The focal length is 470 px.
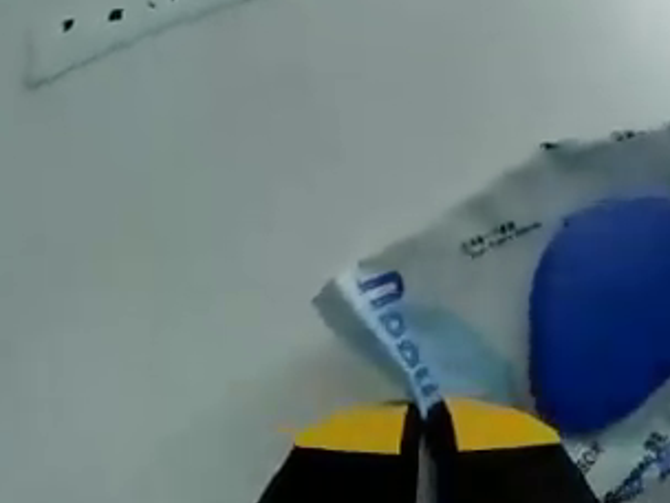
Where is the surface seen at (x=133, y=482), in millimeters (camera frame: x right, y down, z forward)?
(-92, 99, 171)

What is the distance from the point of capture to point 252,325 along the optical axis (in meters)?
0.18

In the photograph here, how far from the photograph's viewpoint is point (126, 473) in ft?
0.56

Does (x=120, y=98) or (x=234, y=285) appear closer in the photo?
(x=234, y=285)

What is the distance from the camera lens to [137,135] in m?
0.22

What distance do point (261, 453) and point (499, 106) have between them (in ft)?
0.61

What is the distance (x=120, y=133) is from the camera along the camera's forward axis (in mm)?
217

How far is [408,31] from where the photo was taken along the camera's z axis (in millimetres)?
221

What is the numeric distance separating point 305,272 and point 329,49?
11.3 cm

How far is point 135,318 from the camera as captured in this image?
0.19 meters

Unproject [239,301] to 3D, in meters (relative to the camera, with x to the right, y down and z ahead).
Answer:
(-0.040, 0.021, 0.189)

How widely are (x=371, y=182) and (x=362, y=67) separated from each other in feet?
0.20

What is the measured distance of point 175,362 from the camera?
18.4cm

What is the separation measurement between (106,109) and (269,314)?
14.2 centimetres

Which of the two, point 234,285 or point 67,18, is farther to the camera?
point 67,18

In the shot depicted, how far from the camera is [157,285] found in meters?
0.19

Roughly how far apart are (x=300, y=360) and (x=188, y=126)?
119 millimetres

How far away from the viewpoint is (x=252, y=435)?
0.17 m

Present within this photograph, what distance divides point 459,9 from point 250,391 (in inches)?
8.45

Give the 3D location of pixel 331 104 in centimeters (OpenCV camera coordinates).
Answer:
(-0.3, -6.7, 21.1)

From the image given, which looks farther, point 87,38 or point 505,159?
point 87,38
